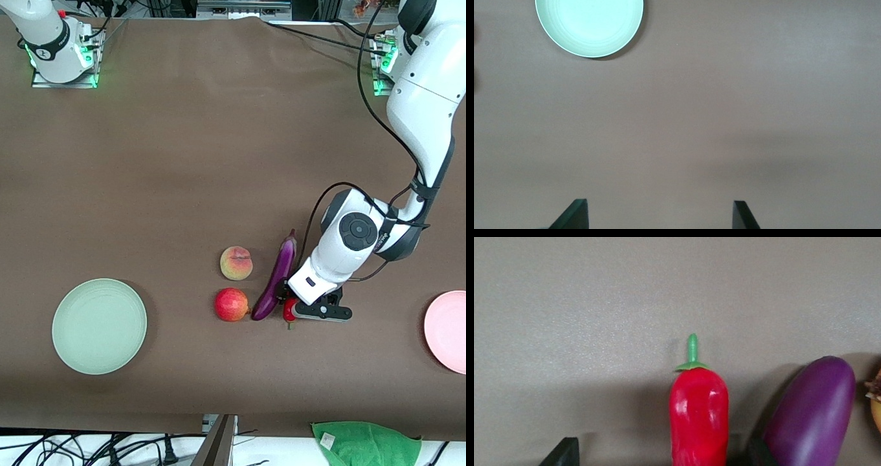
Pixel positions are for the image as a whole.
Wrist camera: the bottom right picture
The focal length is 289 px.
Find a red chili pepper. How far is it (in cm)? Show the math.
Pixel: (699, 436)
Edge pixels: (669, 422), (728, 422)
Apparent size = 728 − 669 = 59 px
Real size ≈ 3.1 cm
Depth = focal length × real size / apparent size = 289 × 3.1 / 59 = 15.2 cm
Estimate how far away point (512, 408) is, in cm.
15.5
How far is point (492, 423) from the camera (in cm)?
15.3
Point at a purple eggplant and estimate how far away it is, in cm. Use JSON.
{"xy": [811, 424], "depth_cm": 14.6}
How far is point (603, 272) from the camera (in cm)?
17.2
